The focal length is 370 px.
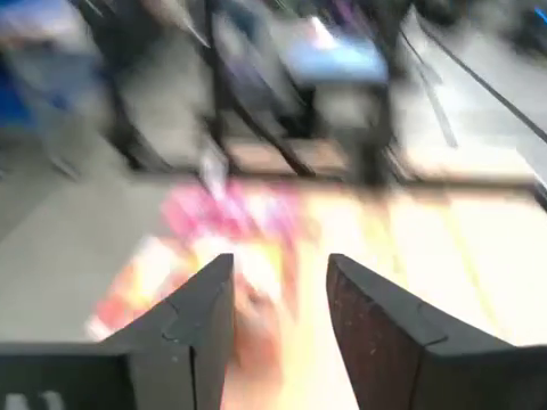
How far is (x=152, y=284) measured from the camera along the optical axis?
345mm

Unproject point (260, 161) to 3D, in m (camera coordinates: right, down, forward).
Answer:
(-0.038, -0.119, 1.006)

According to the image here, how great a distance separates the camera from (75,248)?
6.165 feet

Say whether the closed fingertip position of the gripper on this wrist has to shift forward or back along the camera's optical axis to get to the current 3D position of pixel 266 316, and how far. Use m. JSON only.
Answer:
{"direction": "forward", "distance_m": 0.234}

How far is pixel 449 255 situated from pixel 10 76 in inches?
104.11

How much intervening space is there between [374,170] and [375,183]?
0.182 feet

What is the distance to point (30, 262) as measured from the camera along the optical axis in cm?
180.2

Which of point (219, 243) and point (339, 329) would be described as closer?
point (339, 329)

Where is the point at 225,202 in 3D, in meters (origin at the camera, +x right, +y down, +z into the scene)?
(-0.059, -0.003, 0.445)

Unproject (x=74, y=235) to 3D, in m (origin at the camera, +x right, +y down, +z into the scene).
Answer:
(-1.109, 0.169, 1.977)

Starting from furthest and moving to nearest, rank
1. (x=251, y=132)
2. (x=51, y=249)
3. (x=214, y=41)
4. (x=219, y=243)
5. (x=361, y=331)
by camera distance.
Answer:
(x=51, y=249) > (x=251, y=132) > (x=214, y=41) > (x=219, y=243) > (x=361, y=331)

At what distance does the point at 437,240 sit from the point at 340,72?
0.685m

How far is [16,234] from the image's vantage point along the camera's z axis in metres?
1.993

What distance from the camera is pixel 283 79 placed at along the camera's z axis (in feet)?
4.336

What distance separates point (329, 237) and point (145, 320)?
746 millimetres

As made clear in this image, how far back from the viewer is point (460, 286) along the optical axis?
0.678 metres

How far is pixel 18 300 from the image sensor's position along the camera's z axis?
1.597 m

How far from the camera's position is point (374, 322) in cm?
7.6

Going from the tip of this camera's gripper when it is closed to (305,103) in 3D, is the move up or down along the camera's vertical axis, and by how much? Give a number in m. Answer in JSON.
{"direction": "up", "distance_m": 0.364}

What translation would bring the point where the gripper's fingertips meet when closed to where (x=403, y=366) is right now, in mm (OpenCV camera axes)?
(20, 9, -44)

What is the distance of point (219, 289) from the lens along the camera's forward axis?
3.10 inches

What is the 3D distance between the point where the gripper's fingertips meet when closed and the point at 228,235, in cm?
28.8

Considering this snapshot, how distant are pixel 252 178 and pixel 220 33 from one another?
1.263ft

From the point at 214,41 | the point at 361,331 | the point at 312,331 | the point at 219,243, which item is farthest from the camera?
the point at 214,41

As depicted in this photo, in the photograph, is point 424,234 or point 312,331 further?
point 424,234

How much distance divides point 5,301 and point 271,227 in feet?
5.748

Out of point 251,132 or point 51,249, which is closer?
point 251,132
